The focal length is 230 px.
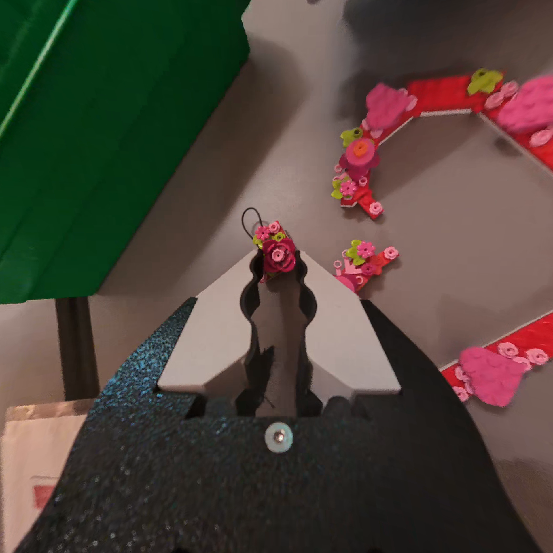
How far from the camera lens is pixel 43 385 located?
23.5 centimetres

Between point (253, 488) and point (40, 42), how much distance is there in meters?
0.40

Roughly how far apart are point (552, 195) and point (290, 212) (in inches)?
5.82

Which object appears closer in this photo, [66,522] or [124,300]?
[66,522]

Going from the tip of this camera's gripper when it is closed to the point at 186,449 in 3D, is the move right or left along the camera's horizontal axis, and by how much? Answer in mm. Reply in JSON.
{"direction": "left", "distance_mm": 19}

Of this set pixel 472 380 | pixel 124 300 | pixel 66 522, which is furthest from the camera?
pixel 124 300

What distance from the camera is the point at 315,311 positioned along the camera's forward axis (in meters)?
0.09

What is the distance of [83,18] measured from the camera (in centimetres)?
11.2

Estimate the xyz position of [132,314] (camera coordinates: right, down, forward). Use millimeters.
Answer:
(-129, 34, 209)

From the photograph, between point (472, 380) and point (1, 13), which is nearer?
point (472, 380)

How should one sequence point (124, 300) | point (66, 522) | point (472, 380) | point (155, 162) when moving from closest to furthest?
point (66, 522) < point (472, 380) < point (155, 162) < point (124, 300)

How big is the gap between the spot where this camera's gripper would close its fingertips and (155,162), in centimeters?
13.2

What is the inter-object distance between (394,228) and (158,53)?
0.608 feet

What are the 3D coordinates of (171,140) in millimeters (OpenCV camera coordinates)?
(-86, -111, 189)

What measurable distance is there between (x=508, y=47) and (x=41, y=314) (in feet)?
1.46

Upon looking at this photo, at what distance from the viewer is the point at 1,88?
226 millimetres

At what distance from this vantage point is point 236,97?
0.20 m

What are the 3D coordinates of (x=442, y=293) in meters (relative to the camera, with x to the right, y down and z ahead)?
(0.099, 0.010, 0.138)

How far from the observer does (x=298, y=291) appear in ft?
0.54

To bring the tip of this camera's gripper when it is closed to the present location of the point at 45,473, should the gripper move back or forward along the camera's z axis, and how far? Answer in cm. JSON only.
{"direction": "forward", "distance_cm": 6.7}

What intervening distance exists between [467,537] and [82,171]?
226mm

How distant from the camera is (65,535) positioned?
38 millimetres

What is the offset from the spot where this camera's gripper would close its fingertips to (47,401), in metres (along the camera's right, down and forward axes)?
(-0.228, 0.139, 0.079)

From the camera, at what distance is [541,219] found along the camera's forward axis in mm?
127

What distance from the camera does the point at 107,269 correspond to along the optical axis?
218mm

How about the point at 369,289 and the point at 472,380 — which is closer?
the point at 472,380

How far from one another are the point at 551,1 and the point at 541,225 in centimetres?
13.5
